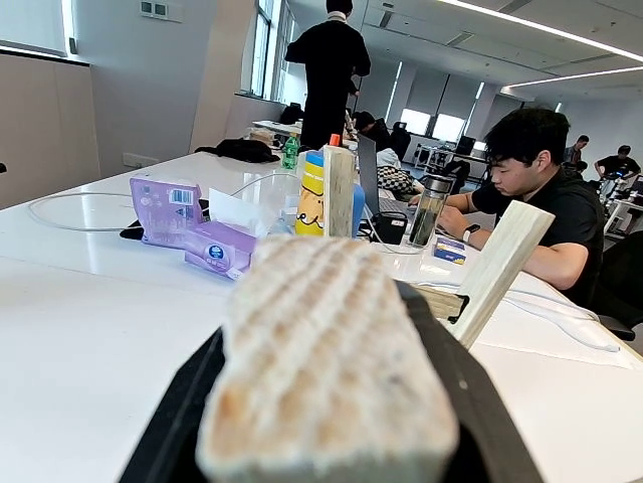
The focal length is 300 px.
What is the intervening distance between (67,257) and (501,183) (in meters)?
1.052

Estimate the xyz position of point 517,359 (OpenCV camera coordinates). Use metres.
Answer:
(0.271, 0.137, 0.436)

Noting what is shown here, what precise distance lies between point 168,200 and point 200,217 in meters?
0.055

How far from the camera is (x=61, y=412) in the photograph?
0.255 meters

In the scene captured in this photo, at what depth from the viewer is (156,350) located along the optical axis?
331 mm

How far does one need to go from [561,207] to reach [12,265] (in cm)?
114.3

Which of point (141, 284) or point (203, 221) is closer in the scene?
point (141, 284)

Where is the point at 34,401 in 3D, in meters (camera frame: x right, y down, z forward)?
(-0.251, 0.118, 0.257)

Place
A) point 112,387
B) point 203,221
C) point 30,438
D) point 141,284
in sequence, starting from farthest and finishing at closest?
point 203,221, point 141,284, point 112,387, point 30,438

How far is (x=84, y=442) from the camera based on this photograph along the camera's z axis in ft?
0.782

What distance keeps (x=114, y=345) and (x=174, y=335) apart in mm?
58

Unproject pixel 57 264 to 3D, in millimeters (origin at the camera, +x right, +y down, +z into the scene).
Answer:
(-385, 1, 434)

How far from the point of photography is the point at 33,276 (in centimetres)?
40.1

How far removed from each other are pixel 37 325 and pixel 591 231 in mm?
1094

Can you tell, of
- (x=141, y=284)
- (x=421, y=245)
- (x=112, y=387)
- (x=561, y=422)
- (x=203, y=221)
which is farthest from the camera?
(x=421, y=245)

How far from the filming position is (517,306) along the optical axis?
0.580 meters

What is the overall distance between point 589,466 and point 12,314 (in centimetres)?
63.2

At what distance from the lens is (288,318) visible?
6.8cm

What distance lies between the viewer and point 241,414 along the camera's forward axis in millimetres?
53

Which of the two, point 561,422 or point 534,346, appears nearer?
point 561,422

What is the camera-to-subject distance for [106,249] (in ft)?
1.621

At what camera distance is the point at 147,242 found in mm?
527

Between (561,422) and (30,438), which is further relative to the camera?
(561,422)
